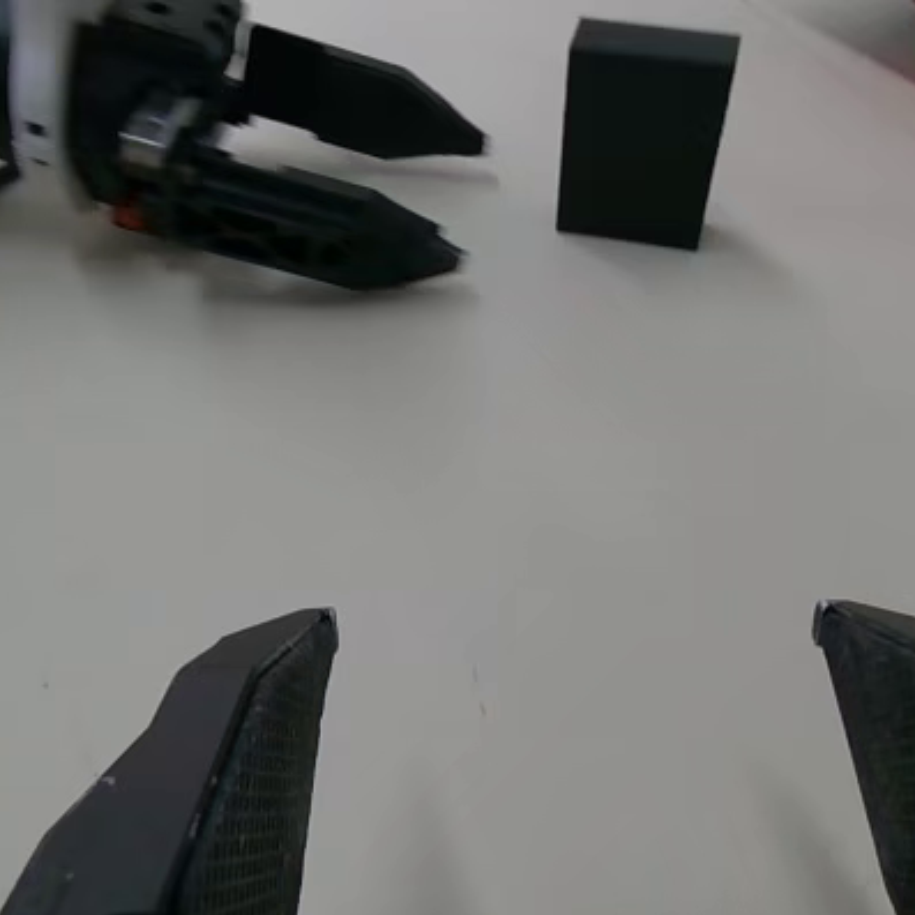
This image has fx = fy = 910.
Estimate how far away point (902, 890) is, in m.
0.083
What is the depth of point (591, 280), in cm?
27.2
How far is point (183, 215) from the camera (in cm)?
24.6
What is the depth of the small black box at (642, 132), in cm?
26.0
